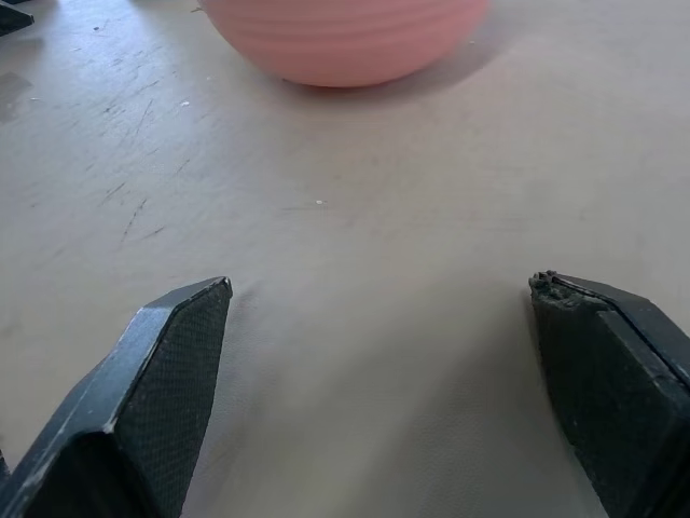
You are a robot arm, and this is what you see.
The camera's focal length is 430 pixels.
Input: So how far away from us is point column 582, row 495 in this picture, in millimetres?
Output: about 80 millimetres
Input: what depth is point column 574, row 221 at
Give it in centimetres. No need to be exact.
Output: about 12 centimetres
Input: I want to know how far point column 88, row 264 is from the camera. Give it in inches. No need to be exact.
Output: about 5 inches
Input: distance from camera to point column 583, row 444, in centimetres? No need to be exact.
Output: about 7 centimetres
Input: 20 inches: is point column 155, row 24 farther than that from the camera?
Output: no
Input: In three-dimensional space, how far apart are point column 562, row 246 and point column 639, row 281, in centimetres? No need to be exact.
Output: about 2 centimetres
